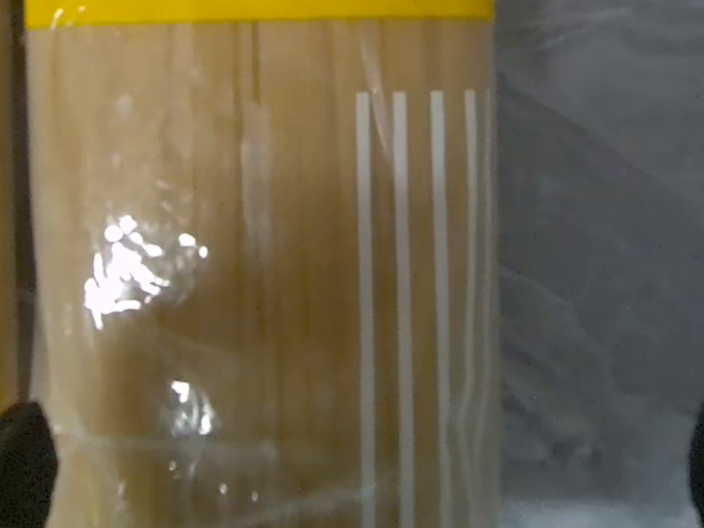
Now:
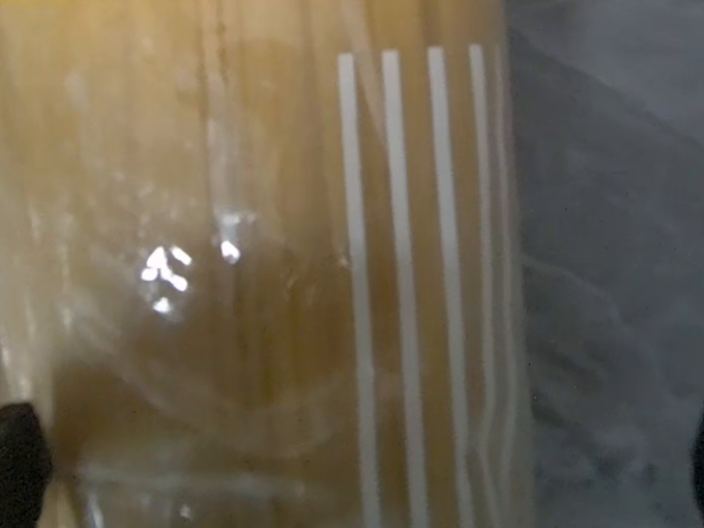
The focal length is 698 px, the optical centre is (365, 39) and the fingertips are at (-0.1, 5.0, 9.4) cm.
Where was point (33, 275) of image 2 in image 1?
[77, 265]
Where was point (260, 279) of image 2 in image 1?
[278, 276]
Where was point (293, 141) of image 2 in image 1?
[313, 163]
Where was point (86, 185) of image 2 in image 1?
[131, 191]
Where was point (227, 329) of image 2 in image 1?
[248, 316]
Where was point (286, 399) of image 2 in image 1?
[296, 375]
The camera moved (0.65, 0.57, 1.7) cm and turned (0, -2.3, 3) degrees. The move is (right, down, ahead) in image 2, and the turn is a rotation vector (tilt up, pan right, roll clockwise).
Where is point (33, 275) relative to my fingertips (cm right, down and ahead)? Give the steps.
In image 1: (77, 265)
Lens distortion: small
With the camera's turn undone = (77, 265) rotated by (0, 2.3, -3) degrees = (121, 275)
Parallax in x = 121 − 33 = 88 px
Pixels from centre = 121 − 365 = -244 px
Depth = (focal length × move right − pixels from centre × move ahead) ÷ parallax = (698 × 0.65 − (-244) × 1.7) ÷ 88 = (453.7 − (-414.8)) ÷ 88 = 868.5 ÷ 88 = 9.9 cm
Right of the camera = (x − centre x) × depth ÷ focal length = (33 − 365) × 9.9 ÷ 698 = -4.7 cm
Down from the camera = (y − centre y) × depth ÷ focal length = (275 − 39) × 9.9 ÷ 698 = 3.3 cm
From the fingertips = (right, down, depth) − fingertips = (-4.7, 3.3, 9.9) − (-0.1, 5.0, 9.4) = (-4.6, -1.7, 0.5) cm
Is that point where the fingertips would close? maybe
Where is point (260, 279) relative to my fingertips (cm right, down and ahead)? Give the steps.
In image 1: (278, 276)
Lens distortion: small
With the camera's turn undone = (278, 276) rotated by (0, 2.3, -3) degrees = (319, 279)
Parallax in x = 319 − 260 = 59 px
Pixels from centre = 319 − 365 = -46 px
Depth = (focal length × move right − pixels from centre × move ahead) ÷ parallax = (698 × 0.65 − (-46) × 1.7) ÷ 59 = (453.7 − (-78.2)) ÷ 59 = 531.9 ÷ 59 = 9.0 cm
Right of the camera ≈ -1.4 cm
Down from the camera ≈ 2.9 cm
From the fingertips = (right, down, depth) − fingertips = (-1.4, 2.9, 9.0) − (-0.1, 5.0, 9.4) = (-1.3, -2.1, -0.4) cm
Is that point where the fingertips would close? no
